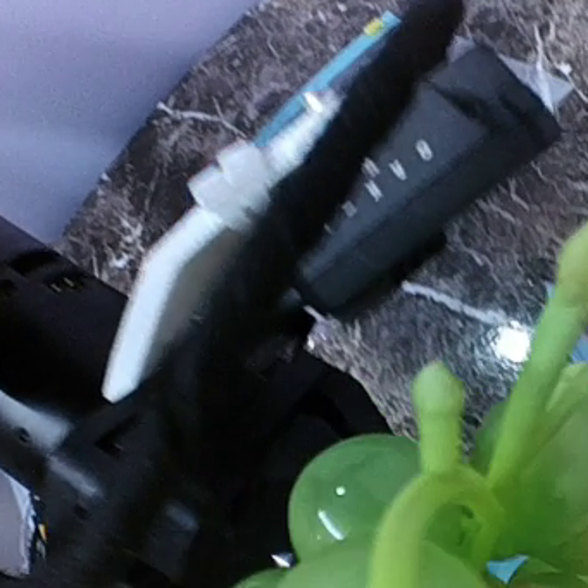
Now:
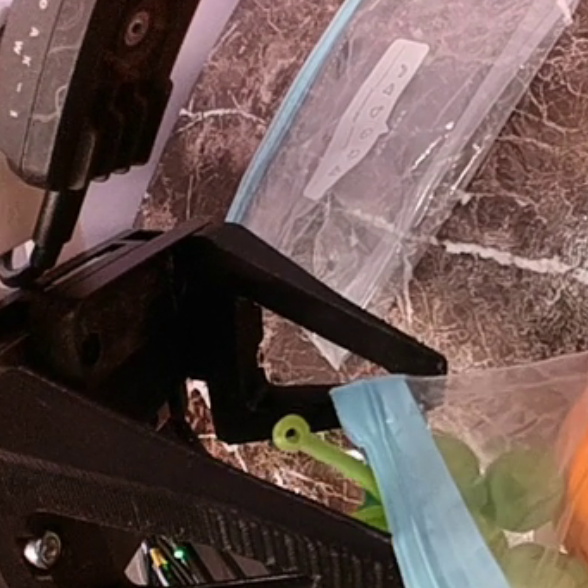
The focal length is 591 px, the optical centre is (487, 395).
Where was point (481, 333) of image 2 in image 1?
[422, 366]
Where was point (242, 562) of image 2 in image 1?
hidden
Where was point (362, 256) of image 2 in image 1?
hidden
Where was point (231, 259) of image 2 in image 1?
moved
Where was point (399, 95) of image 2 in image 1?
hidden
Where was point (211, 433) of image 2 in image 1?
hidden
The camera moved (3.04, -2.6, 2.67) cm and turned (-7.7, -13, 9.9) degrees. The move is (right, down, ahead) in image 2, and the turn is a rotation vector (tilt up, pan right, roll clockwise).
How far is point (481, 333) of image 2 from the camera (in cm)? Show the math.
Same point in image 1: (422, 366)
Lens distortion: small
Corrected for the turn = (422, 366) rotated by (7.7, 13, -9.9) degrees = (545, 286)
Disparity in x = 545 - 481 = 64 px
Pixels from centre = 545 - 487 = 58 px
Depth = (focal length * move right - pixels from centre * move ahead) / disparity = (591 * 3.04 - 58 * 2.67) / 64 = (1796.64 - 154.86) / 64 = 1641.78 / 64 = 25.7 cm
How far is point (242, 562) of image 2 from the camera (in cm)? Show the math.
Same point in image 1: hidden, so can't triangulate
Estimated depth ≈ 33.8 cm
